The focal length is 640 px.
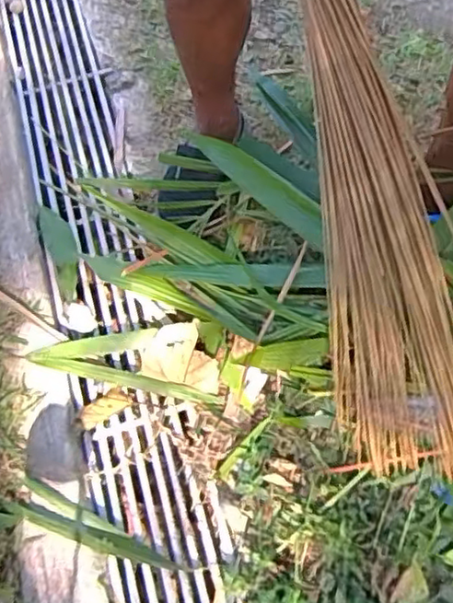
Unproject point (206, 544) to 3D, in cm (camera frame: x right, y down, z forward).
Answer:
(-2.9, 31.1, 89.5)

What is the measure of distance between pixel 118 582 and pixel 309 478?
0.281 m

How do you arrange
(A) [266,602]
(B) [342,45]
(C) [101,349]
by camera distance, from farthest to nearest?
(C) [101,349], (A) [266,602], (B) [342,45]

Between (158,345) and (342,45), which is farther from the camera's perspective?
(158,345)

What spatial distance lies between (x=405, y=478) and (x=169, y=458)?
0.314 meters

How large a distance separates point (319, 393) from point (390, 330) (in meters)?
0.175

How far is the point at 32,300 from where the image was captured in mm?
982

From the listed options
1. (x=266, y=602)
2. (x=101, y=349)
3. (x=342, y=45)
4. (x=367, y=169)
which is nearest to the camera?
(x=342, y=45)

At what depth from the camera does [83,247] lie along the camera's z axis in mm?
1048

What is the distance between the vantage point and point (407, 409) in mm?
803

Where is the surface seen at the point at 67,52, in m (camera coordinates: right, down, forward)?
(-0.319, -0.500, 1.217)

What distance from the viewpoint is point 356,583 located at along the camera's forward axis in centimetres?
82.1

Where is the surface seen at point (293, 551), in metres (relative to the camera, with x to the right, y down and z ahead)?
(0.081, 0.305, 0.861)

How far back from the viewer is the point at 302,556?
33.73 inches

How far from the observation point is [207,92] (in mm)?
919

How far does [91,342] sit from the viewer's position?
984 millimetres

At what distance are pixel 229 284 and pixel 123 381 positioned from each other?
0.212m

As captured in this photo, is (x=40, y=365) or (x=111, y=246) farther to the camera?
(x=111, y=246)

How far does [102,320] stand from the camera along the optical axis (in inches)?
39.69

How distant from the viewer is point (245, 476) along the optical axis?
0.896 metres

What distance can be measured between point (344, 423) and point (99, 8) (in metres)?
0.930

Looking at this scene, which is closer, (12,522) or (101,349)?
(12,522)

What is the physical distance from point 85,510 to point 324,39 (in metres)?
0.671
